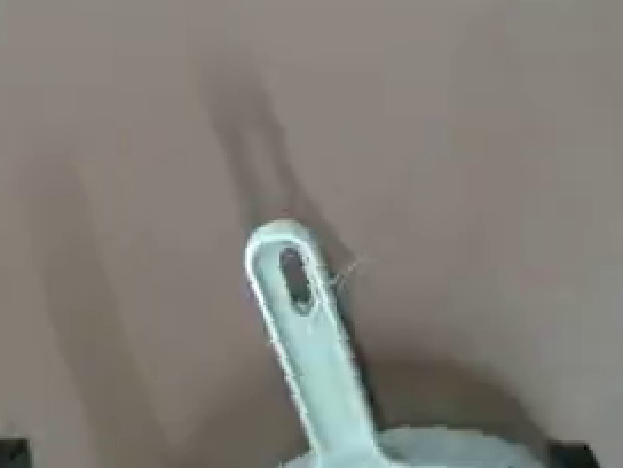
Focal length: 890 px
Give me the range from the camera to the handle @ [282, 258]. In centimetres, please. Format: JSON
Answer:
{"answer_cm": 43.2}
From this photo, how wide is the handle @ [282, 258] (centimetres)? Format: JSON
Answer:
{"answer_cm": 3.4}
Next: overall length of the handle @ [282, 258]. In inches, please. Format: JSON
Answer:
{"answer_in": 4.7}
